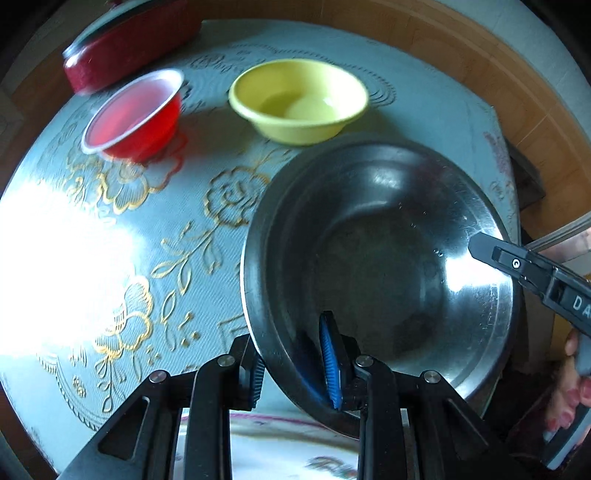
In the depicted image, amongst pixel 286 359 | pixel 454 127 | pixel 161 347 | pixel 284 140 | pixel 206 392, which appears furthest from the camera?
pixel 454 127

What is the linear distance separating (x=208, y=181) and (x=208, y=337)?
0.109 meters

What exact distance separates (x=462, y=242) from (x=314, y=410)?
131mm

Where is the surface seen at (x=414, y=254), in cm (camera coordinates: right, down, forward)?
(8.0, -0.1, 13.6)

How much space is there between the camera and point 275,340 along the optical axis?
81 millimetres

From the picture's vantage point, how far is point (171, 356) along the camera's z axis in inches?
4.72

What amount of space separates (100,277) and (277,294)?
150 millimetres

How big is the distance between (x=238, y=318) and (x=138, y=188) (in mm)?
138

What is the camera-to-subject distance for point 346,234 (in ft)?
0.447

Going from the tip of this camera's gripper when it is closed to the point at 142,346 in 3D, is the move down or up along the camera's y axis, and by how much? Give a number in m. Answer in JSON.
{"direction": "down", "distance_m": 0.026}

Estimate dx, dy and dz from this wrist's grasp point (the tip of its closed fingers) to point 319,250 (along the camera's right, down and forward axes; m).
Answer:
(0.015, -0.039, 0.002)

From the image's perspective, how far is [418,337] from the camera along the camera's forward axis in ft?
0.416

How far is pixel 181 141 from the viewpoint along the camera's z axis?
0.546ft

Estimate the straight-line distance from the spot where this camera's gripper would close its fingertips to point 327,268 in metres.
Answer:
0.034

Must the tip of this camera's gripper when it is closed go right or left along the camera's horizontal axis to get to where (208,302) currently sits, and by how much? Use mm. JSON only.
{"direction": "left", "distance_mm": 53}

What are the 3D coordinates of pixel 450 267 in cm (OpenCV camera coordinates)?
(10.5, 0.7, 12.6)

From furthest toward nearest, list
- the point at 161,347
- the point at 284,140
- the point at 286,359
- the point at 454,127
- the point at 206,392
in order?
the point at 454,127
the point at 284,140
the point at 161,347
the point at 286,359
the point at 206,392

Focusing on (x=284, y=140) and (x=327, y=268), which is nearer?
(x=327, y=268)

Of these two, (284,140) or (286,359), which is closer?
(286,359)

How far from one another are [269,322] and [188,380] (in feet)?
0.127

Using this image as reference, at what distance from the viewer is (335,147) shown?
10.6cm

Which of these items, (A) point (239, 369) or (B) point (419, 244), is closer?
(A) point (239, 369)

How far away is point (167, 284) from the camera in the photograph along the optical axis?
0.133m

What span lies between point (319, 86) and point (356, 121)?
1.95 inches

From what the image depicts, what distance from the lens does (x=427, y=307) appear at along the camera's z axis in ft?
0.428

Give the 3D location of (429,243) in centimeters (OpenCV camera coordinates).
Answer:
(9.1, -0.9, 13.4)

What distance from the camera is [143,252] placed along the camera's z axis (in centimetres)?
13.8
